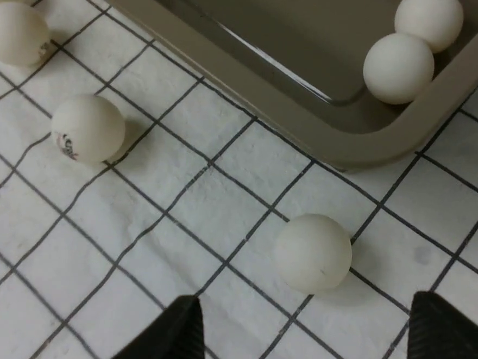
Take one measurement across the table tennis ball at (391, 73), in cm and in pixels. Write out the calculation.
Physical span ≈ 3.9 cm
Opposite edges: (372, 93), (423, 42)
Apparent span = √((423 − 372)² + (93 − 42)²) = 72 px
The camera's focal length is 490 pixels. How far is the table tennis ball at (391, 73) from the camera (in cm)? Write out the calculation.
Depth = focal length × physical span / apparent span = 490 × 3.9 / 72 = 26.5 cm
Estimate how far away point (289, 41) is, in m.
0.33
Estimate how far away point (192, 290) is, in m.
0.27
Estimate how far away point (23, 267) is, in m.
0.28
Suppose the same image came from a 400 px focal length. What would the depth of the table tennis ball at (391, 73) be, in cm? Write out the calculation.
Depth = focal length × physical span / apparent span = 400 × 3.9 / 72 = 21.7 cm
